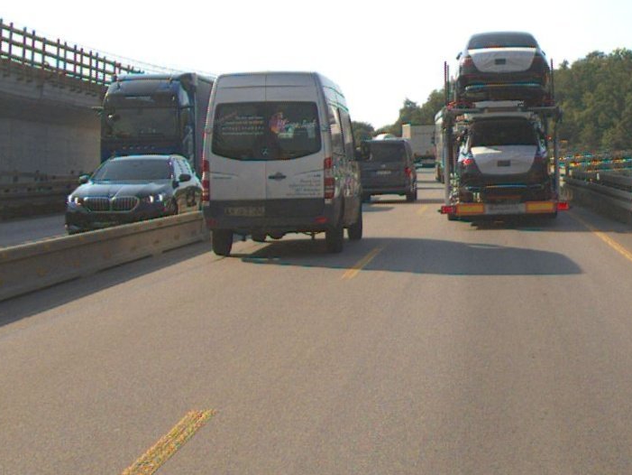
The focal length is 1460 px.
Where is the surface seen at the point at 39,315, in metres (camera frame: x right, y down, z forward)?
(-2.58, 0.69, 14.32)

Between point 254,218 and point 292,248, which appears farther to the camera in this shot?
point 292,248

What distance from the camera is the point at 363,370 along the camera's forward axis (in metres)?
10.2

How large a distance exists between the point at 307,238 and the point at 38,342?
32.7ft

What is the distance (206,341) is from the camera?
12003 mm

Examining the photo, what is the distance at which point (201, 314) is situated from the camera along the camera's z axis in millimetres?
14004

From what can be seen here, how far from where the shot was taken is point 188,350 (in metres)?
11.5

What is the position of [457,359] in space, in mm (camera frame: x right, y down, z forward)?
(1030, 849, 10651)

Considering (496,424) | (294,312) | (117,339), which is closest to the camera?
(496,424)

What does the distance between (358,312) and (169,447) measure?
6171 millimetres

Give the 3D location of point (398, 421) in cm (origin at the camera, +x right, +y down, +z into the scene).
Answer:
(46, 99, 831)

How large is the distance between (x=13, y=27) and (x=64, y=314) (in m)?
36.6

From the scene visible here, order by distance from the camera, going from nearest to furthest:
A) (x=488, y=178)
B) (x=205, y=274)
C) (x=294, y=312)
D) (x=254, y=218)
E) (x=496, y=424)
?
1. (x=496, y=424)
2. (x=294, y=312)
3. (x=205, y=274)
4. (x=254, y=218)
5. (x=488, y=178)

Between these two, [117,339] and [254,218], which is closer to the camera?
[117,339]

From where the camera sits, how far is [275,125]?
68.5 feet

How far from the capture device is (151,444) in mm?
7874

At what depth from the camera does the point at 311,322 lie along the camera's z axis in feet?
43.4

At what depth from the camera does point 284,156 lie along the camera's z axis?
2083 cm

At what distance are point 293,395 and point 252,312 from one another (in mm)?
4799

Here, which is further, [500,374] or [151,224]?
[151,224]

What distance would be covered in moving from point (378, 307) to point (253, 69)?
7.65 m

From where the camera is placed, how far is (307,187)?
2084 centimetres

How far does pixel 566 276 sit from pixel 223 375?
25.6 ft
